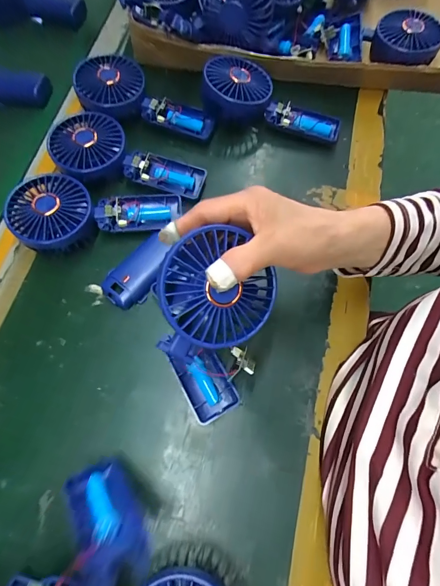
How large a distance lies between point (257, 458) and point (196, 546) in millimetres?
87

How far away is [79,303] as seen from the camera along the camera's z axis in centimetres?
36.2

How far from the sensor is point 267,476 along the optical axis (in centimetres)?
30.3

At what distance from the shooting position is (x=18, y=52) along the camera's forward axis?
62.2 centimetres

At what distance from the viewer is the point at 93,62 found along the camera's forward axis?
17.06 inches

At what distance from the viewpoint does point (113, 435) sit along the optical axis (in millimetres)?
316

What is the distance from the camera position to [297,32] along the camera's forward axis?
480 mm

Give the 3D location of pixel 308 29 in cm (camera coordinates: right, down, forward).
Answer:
(12.7, -37.7, 47.4)

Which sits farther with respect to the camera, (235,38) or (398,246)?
(235,38)

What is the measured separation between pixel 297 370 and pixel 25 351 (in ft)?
0.913

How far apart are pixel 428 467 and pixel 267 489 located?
0.166 metres

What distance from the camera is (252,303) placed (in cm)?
24.0

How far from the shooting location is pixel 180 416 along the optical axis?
31.7 centimetres

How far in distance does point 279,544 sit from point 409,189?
2.641 m

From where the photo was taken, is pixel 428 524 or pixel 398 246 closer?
pixel 428 524

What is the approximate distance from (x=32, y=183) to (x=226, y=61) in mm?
283

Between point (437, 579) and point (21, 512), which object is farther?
point (21, 512)

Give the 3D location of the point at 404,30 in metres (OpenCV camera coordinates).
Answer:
(0.244, -0.347, 0.439)

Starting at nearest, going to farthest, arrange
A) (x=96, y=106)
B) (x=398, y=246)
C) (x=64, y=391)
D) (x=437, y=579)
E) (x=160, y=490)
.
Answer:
(x=437, y=579)
(x=398, y=246)
(x=160, y=490)
(x=64, y=391)
(x=96, y=106)

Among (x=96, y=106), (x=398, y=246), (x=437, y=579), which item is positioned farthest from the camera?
(x=96, y=106)

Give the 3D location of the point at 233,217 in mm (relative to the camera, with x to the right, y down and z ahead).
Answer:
(10, -54, 239)

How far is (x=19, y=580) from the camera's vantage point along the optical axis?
0.264 m

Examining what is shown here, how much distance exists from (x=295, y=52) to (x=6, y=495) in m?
0.616
